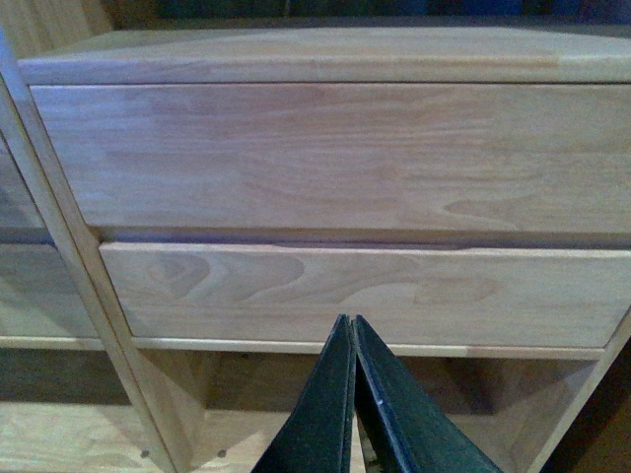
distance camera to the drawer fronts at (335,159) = 0.324 metres.
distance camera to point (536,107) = 0.293 metres.
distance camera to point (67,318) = 0.459 metres.
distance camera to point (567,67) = 0.276 metres.
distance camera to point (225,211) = 0.360 metres.
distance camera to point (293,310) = 0.436 metres.
